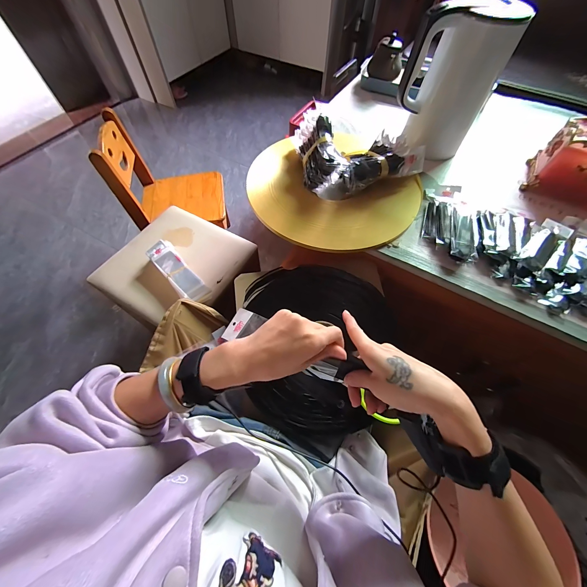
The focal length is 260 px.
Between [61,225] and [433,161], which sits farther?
[61,225]

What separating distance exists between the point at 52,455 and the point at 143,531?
0.091 meters

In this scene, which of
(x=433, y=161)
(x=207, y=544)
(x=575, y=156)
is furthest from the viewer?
(x=433, y=161)

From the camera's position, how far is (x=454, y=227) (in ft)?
1.611

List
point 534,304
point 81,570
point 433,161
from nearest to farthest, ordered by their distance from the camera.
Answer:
1. point 81,570
2. point 534,304
3. point 433,161

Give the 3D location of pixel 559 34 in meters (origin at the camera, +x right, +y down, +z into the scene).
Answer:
(1.542, -1.505, 1.482)

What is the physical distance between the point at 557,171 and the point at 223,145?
62.39 inches

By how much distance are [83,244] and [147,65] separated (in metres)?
1.408

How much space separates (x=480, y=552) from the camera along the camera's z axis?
222mm

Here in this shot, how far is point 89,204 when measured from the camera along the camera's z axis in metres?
1.298

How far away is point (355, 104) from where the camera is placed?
0.770 meters

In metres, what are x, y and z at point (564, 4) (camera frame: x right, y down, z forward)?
(1.513, -1.616, 1.428)

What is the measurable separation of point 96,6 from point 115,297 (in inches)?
85.60

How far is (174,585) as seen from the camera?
16.6cm

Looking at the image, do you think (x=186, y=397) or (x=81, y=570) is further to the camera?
(x=186, y=397)

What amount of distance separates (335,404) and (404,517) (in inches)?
7.63

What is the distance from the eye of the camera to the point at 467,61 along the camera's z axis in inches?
19.71

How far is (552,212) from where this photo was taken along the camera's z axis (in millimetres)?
565

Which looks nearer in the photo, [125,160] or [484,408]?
[484,408]

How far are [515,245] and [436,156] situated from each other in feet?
1.010

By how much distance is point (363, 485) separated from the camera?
1.286 feet

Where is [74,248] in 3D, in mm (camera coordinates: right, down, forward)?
(-1003, -208, 1168)

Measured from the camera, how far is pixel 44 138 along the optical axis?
1.648 m
